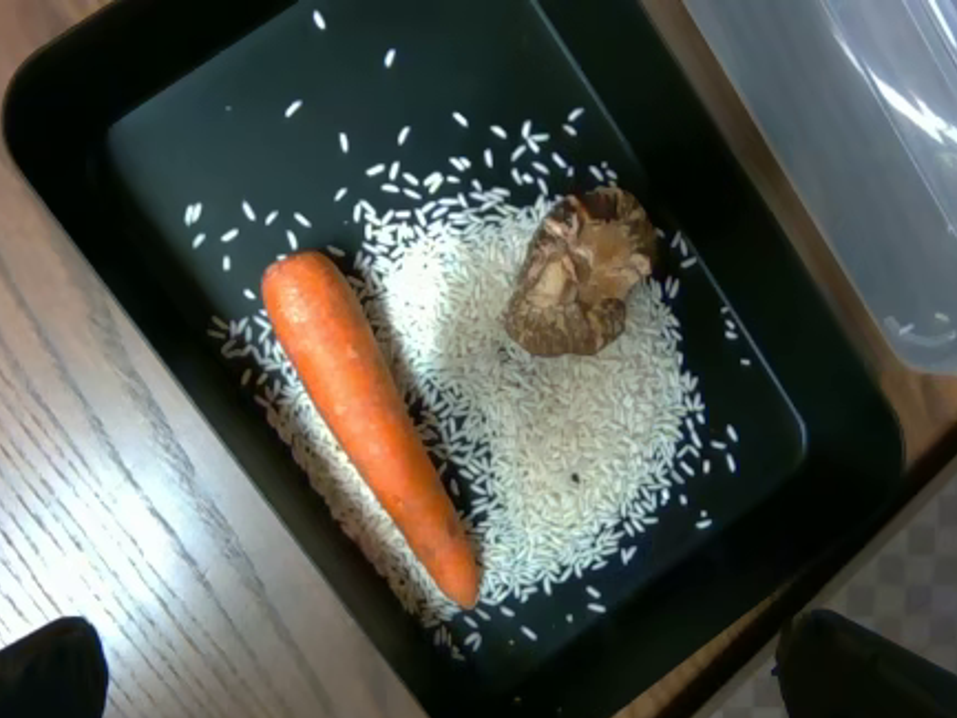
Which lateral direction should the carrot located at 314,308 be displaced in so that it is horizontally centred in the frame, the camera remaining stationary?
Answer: right
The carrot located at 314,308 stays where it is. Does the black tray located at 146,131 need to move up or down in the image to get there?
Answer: down
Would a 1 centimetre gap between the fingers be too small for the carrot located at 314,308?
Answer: yes
